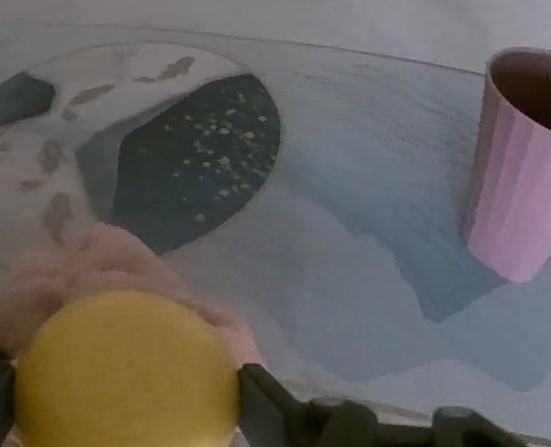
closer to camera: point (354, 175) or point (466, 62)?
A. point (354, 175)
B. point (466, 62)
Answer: A
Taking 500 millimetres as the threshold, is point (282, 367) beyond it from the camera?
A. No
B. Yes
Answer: A
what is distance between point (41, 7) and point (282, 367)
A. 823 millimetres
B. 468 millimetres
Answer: B
